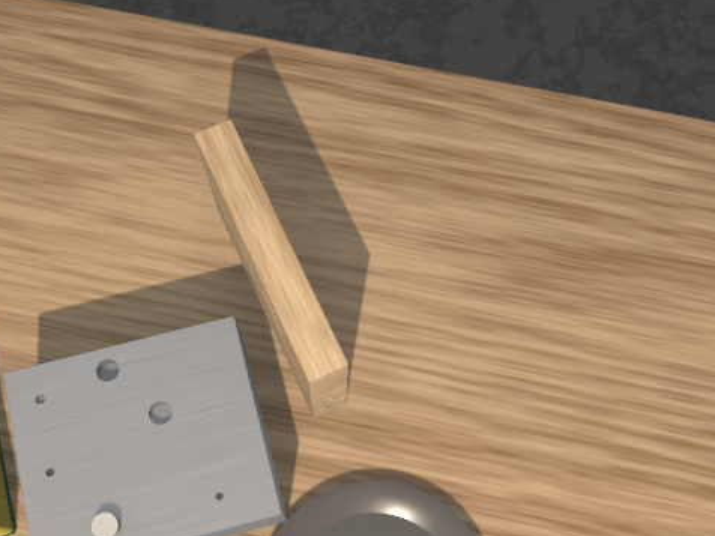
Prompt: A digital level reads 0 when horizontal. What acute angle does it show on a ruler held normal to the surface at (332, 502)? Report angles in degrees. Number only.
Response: 59

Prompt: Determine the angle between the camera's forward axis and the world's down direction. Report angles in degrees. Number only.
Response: 20

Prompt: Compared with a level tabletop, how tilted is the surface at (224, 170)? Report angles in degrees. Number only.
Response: 0

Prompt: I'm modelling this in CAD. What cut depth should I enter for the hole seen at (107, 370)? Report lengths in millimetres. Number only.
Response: 10

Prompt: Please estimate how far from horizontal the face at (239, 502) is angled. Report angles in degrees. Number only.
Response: 0

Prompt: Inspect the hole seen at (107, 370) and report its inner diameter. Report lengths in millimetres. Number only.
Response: 12

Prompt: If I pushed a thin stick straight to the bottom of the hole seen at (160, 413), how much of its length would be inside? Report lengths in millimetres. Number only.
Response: 5

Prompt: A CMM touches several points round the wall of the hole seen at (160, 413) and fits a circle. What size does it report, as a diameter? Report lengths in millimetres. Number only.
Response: 12

